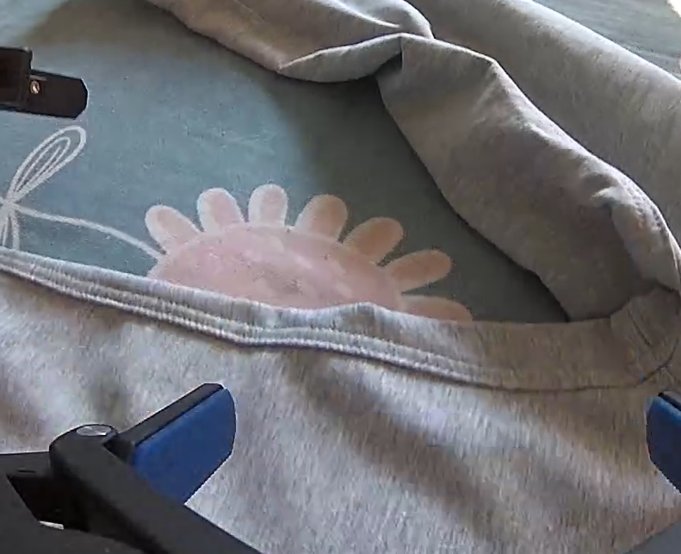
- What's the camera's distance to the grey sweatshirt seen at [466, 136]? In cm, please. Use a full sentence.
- The distance between the camera and the grey sweatshirt seen at [466, 136] comes out to 25.0 cm.
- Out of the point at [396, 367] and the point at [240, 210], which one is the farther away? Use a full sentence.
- As for the point at [396, 367] and the point at [240, 210], the farther away is the point at [240, 210].
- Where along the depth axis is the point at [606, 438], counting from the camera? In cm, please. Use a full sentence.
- Measured from the camera, the point at [606, 438] is 17.9 cm away.
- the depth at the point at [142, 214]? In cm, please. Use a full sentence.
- The camera sees the point at [142, 214] at a depth of 27.4 cm.
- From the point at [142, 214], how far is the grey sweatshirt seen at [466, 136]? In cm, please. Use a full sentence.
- The point at [142, 214] and the grey sweatshirt seen at [466, 136] are 14.2 cm apart.
